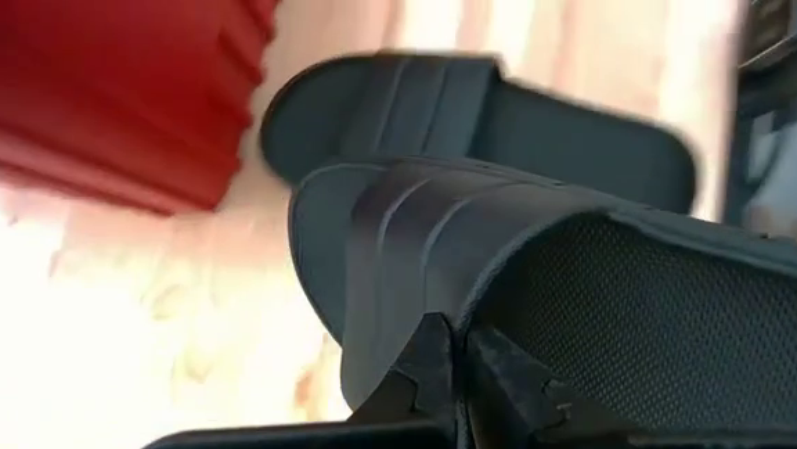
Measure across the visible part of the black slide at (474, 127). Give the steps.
True size ≈ 24.0 cm
Edge pixels: (267, 112), (681, 142)
Size in the image = √((681 - 267)² + (142 - 112)²) = 415 px
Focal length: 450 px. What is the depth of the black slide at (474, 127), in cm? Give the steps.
Distance from the camera = focal length · true size / size in the image = 450 · 24.0 / 415 = 26.0 cm
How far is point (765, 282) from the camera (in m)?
0.126
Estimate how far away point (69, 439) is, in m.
0.273
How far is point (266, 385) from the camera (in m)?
0.277
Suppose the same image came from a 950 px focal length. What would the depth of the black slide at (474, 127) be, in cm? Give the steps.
Distance from the camera = focal length · true size / size in the image = 950 · 24.0 / 415 = 54.9 cm
